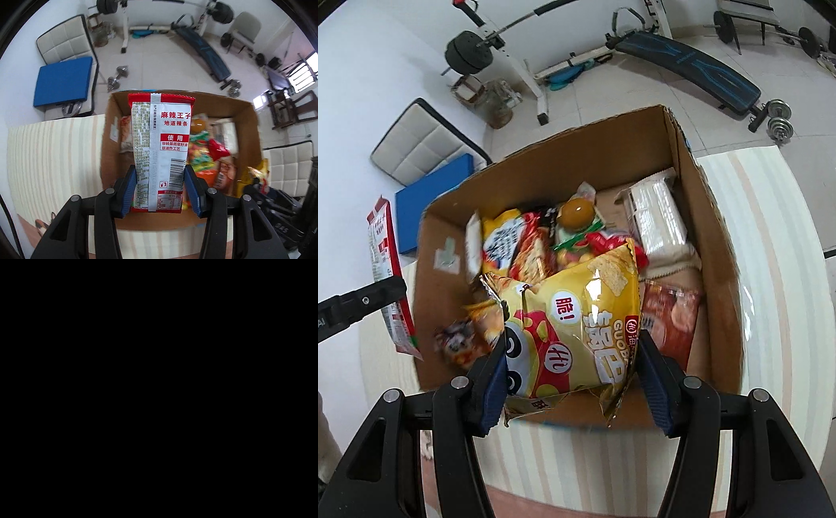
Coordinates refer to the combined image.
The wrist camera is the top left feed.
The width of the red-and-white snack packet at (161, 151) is 0.050 m.
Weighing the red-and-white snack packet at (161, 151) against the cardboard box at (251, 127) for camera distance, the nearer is the red-and-white snack packet.
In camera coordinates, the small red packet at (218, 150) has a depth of 0.257 m.
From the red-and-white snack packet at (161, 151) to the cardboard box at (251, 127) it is 0.258 m.
